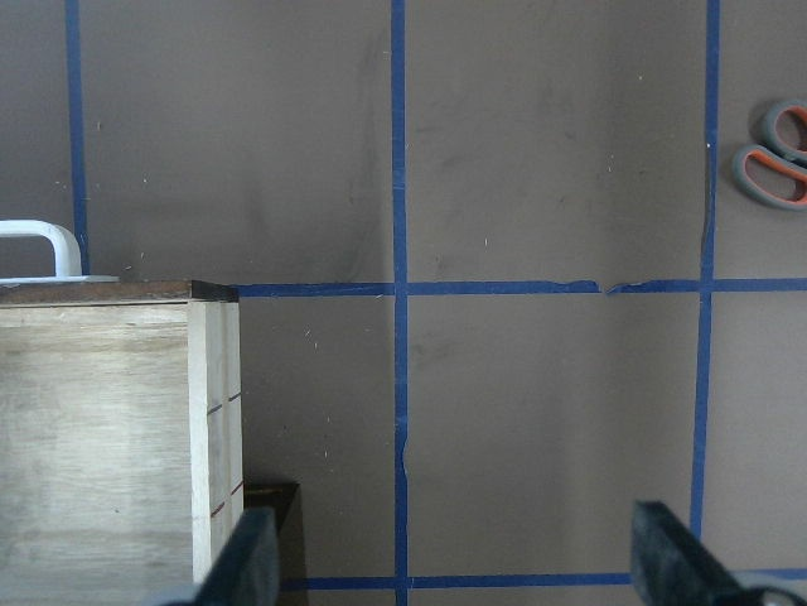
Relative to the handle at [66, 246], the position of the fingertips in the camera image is lower.
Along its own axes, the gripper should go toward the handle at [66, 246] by 7.5 in to the left and 2.9 in up.
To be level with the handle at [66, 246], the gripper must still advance 5.9 in.
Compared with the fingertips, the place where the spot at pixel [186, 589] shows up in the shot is lower.
